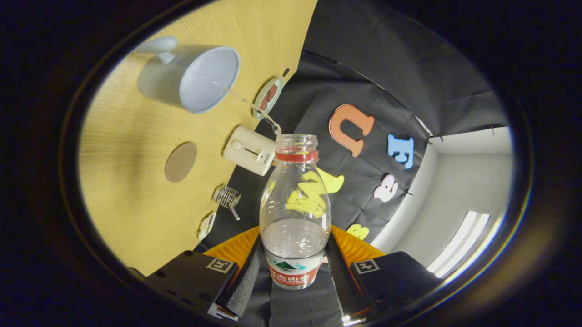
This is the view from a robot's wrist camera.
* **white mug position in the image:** x=193, y=79
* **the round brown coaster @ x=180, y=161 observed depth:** 10in
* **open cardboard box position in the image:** Open cardboard box not visible
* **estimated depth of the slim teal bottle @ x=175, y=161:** Slim teal bottle not visible
